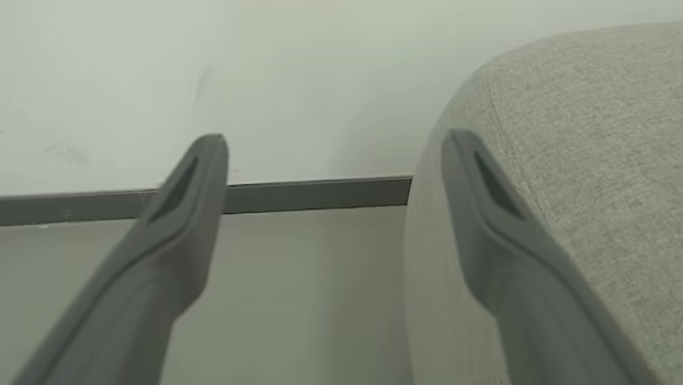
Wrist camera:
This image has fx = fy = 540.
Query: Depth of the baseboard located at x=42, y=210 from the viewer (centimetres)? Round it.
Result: about 66 cm
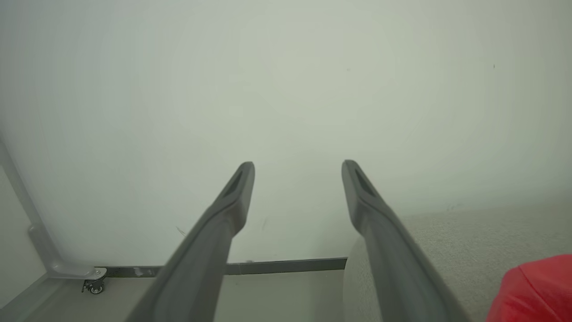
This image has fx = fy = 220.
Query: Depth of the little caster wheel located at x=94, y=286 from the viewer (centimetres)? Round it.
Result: about 68 cm
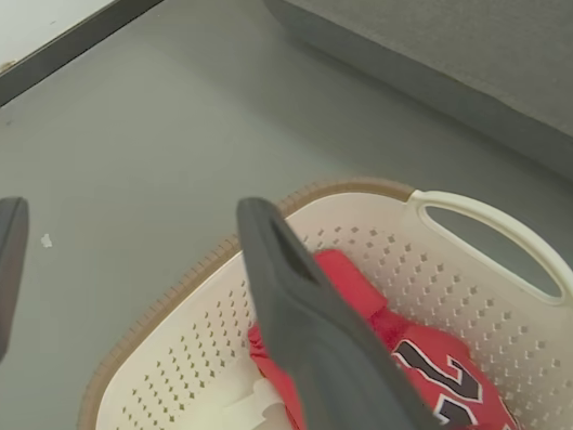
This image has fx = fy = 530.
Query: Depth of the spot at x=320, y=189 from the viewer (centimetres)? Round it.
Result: about 39 cm
